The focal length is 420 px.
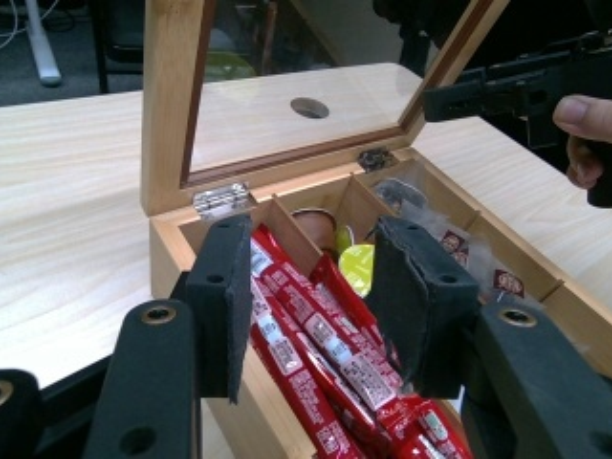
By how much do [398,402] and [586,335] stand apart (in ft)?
0.538

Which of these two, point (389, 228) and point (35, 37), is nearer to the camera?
point (389, 228)

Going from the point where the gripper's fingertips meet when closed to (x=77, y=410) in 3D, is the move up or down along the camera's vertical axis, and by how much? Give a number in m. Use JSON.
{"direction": "down", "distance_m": 0.021}

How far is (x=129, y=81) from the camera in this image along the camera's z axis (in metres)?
1.547

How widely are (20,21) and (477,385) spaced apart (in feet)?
7.064

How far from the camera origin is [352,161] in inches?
12.61

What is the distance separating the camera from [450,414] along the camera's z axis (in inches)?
7.69

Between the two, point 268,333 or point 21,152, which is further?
point 21,152

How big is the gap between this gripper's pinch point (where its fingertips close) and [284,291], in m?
0.118

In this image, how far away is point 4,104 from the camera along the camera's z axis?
129.2 cm

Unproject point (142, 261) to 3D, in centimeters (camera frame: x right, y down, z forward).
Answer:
(-12.0, 2.3, 29.6)

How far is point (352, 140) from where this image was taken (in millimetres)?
315

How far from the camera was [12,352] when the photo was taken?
9.02 inches

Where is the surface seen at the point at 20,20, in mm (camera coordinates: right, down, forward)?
(-1181, -866, 1627)

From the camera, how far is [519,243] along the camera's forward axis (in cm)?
30.0

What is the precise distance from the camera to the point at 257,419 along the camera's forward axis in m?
0.181

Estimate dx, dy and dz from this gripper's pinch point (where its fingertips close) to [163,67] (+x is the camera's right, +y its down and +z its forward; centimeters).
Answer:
(-6.1, -7.4, 5.4)

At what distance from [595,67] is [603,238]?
0.975 ft

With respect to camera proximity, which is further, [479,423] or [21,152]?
[21,152]

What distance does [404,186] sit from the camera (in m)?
0.324

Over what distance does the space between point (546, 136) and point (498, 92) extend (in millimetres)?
41

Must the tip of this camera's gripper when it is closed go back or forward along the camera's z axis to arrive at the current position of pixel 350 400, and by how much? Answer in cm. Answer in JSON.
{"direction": "forward", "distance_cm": 7.1}

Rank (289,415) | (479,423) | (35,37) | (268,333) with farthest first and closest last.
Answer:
(35,37) > (268,333) > (289,415) > (479,423)

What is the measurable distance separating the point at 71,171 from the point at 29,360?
0.569ft

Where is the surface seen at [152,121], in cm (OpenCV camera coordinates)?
(-7.1, -5.0, 18.7)

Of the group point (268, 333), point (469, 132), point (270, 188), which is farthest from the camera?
point (469, 132)

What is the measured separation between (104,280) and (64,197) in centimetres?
9.0
